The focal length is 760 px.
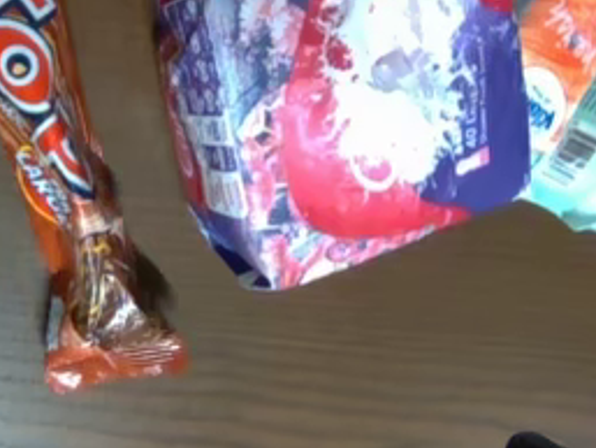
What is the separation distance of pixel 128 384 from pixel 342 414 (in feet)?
0.341

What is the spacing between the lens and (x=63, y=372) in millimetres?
261

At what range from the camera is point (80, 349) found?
0.256 meters

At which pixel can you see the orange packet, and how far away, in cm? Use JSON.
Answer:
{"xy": [569, 45], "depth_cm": 32.8}

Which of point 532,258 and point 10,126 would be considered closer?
point 10,126

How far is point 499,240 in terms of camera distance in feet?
1.235

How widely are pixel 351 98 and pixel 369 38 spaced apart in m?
0.019

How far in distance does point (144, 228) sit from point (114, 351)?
0.051 metres

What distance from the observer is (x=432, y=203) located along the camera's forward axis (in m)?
0.278

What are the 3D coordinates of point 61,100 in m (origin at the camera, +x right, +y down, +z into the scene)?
(-0.076, -0.040, 0.234)

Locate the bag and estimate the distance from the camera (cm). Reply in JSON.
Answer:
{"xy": [344, 66], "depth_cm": 24.1}

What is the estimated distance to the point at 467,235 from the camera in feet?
1.203

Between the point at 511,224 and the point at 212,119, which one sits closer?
the point at 212,119

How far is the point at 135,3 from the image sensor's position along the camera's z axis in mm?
267

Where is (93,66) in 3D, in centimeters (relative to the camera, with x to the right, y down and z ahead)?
(-7.4, -5.7, 26.4)

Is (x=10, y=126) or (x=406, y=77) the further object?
(x=406, y=77)

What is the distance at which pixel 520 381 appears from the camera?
403mm

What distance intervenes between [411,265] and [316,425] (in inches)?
3.26

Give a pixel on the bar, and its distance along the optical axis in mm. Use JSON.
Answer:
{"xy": [42, 138], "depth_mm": 229}

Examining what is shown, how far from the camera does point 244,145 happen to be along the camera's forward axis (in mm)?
239
